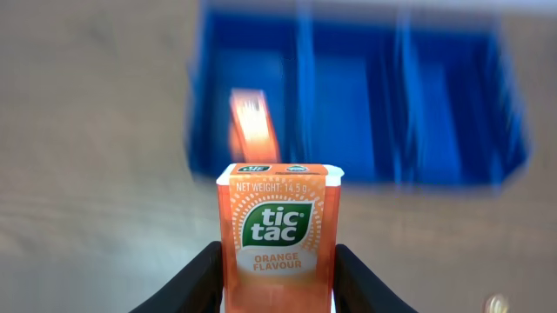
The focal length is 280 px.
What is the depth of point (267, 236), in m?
0.079
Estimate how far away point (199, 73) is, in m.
0.243
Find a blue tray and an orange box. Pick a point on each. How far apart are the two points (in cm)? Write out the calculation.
Blue tray: pixel (392, 99), depth ≈ 29.1 cm
Orange box: pixel (279, 198), depth ≈ 7.7 cm
Gap in the image plane ≈ 14.1 cm
Depth gap = 29.1 - 7.7 = 21.4 cm
Distance = √(gap in the image plane² + depth gap²) = √(14.1² + 21.4²) = 25.6 cm
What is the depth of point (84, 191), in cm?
28.5
